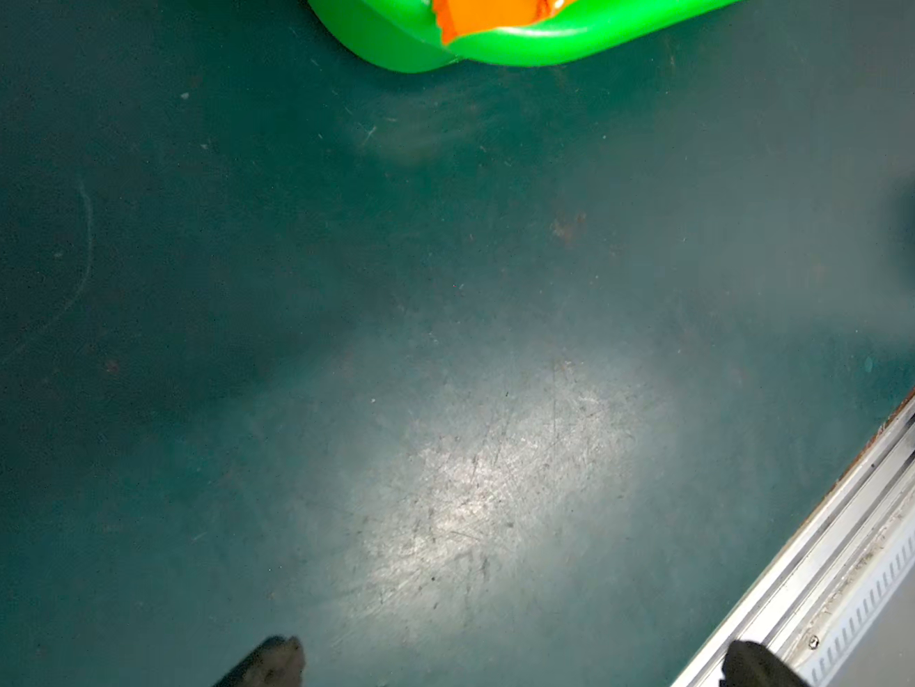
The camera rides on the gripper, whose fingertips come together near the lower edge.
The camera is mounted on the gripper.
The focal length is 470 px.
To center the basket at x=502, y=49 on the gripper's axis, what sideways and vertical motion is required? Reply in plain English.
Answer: The in-plane displacement from the gripper axis to the basket at x=502, y=49 amounts to 0.003 m left and 0.108 m up.
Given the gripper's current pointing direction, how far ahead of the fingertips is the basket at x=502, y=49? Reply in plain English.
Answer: Depth-wise, along the approach, the basket at x=502, y=49 lies in front of the fingers by 0.073 m.
